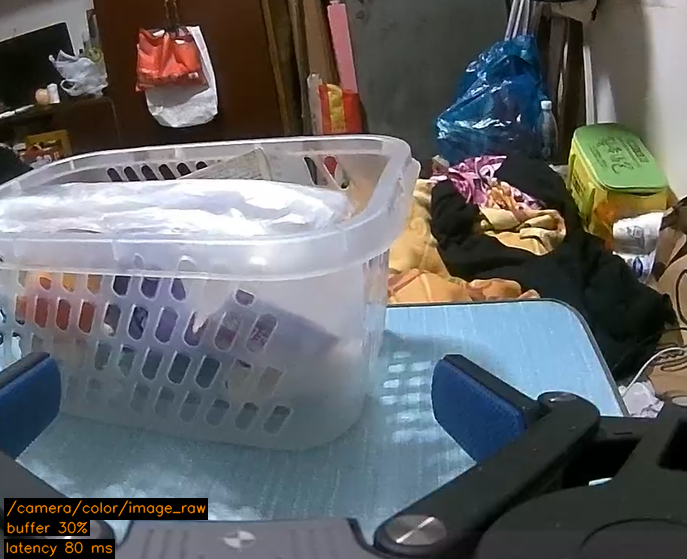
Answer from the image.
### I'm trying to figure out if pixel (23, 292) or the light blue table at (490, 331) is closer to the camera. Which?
pixel (23, 292)

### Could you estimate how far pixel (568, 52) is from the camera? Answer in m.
1.461 metres

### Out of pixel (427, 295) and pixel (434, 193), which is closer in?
pixel (427, 295)

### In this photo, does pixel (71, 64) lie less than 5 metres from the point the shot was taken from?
yes

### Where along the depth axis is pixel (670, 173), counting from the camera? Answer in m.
1.043 metres

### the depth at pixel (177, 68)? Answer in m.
2.290 metres

